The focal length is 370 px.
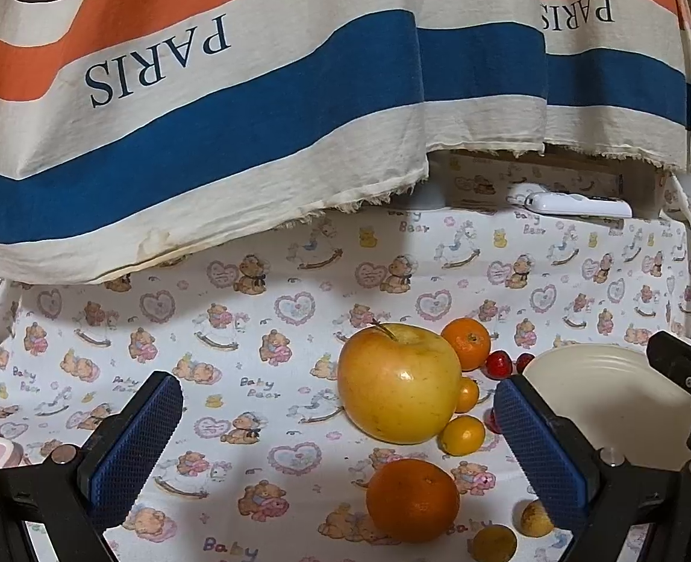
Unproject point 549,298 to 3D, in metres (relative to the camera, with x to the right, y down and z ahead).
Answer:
(0.226, 0.021, 0.367)

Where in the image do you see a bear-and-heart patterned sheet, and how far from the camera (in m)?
[240, 348], 0.334 m

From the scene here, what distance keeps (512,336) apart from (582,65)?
319 millimetres

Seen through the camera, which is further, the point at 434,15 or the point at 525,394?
the point at 434,15

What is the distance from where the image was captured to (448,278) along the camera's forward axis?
34.4 cm

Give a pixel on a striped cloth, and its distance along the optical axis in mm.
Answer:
(229, 63), 225 mm

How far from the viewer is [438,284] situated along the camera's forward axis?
13.61 inches

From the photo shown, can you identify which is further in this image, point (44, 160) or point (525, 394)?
point (44, 160)

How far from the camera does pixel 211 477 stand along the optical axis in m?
0.21

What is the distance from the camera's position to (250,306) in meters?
0.33

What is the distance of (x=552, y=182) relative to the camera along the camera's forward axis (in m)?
0.45

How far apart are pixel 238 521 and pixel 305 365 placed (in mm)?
174

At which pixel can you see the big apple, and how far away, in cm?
(399, 381), 22.2 cm

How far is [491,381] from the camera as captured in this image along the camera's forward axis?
0.32 meters

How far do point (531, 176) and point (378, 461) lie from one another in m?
0.42

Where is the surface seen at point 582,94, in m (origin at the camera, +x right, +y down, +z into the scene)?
(0.271, -0.206, 0.316)

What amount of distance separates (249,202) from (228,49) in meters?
0.12

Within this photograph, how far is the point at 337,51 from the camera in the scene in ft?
0.66

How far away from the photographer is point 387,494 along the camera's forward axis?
6.37 inches

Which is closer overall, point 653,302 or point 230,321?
point 230,321
